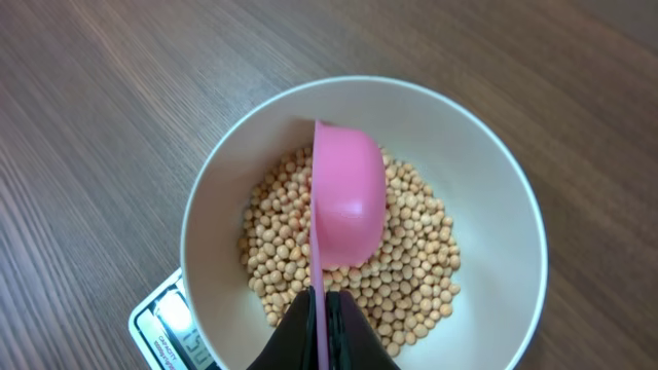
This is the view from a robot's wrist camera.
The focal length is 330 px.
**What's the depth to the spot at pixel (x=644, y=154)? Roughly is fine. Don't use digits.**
twenty-seven centimetres

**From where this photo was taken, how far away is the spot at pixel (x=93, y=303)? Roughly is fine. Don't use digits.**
twenty-five centimetres

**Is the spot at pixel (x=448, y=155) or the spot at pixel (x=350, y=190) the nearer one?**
the spot at pixel (x=350, y=190)

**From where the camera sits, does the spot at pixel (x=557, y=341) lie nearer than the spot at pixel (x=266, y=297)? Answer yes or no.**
no

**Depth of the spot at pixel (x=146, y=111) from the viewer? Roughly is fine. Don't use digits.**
thirty-one centimetres

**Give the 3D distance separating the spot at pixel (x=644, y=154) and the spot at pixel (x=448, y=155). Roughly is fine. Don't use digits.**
twenty centimetres

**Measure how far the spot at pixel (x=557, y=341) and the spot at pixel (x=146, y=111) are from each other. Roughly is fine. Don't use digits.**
thirty-eight centimetres

